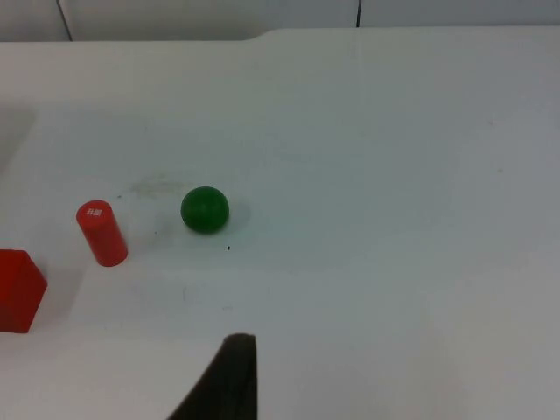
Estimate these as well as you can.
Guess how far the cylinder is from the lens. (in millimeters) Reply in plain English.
Maybe 439 millimetres.
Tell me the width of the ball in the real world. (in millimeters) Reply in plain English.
I'd say 44 millimetres.
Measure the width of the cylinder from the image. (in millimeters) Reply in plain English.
That'd be about 28 millimetres.
